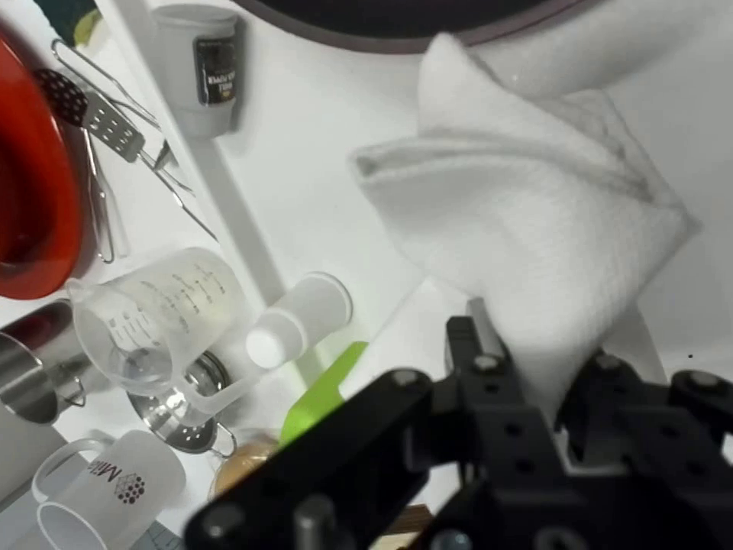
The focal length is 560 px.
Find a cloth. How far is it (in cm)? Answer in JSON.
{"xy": [527, 214], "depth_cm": 13.6}
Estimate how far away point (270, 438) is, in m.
0.48
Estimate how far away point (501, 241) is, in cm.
14.3
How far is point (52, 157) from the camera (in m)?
0.42
